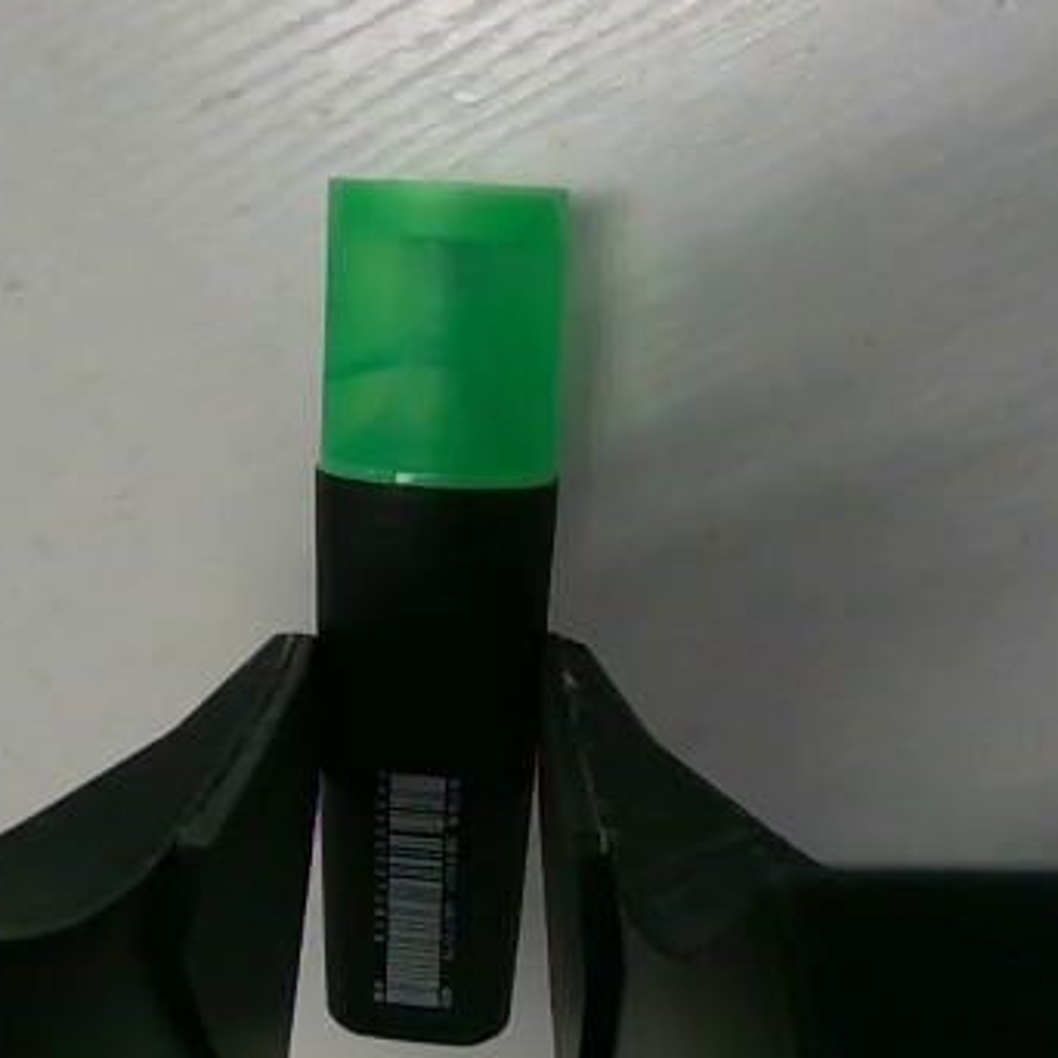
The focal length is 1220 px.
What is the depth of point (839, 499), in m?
0.154
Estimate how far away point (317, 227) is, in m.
0.155
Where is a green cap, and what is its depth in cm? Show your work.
Position in the image: (447, 273)
Endpoints: (438, 487), (449, 184)
Apparent span = √((449 − 438)² + (487 − 184)²) = 303 px
Real span ≈ 3.1 cm
Distance from the camera = focal length × real span ÷ apparent span = 1220 × 3.1 ÷ 303 = 12.5 cm
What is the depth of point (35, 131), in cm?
15.8
